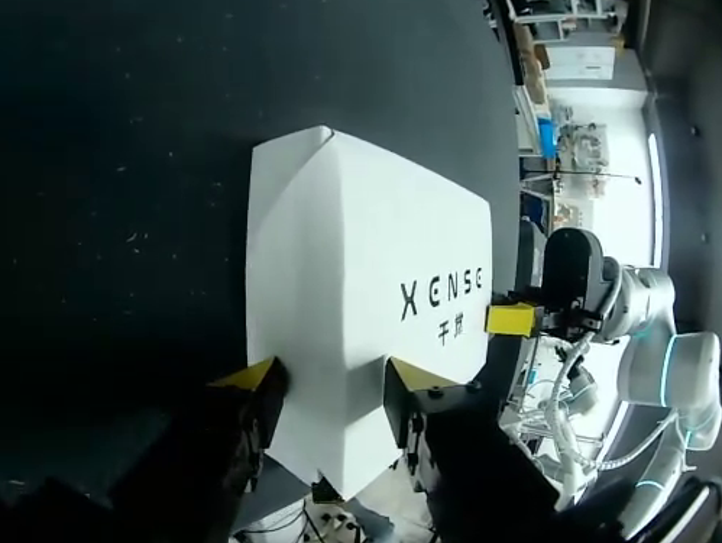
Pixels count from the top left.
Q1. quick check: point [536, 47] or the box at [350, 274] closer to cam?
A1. Between point [536, 47] and the box at [350, 274], the one closer to the camera is the box at [350, 274].

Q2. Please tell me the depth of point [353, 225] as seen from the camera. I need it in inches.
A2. From the viewpoint of this photo, point [353, 225] is 4.0in away.

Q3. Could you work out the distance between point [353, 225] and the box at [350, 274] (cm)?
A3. The straight-line distance between point [353, 225] and the box at [350, 274] is 1.6cm.

